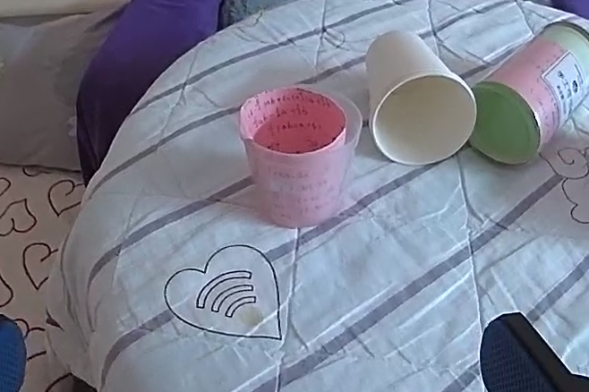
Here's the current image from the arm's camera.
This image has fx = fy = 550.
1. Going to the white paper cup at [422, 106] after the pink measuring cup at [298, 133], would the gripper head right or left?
right
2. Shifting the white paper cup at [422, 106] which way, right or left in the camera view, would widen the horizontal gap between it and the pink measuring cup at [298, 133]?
right
